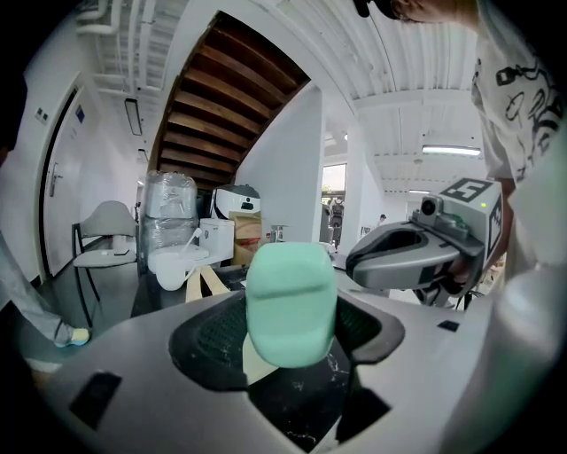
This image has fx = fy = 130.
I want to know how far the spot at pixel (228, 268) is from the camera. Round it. About 47 cm.
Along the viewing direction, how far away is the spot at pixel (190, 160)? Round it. About 162 cm.
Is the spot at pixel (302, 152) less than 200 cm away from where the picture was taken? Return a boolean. True
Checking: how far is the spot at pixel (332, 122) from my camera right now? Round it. About 179 cm.
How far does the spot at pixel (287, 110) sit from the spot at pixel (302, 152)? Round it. About 82 cm.
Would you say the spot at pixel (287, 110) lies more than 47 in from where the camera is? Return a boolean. True
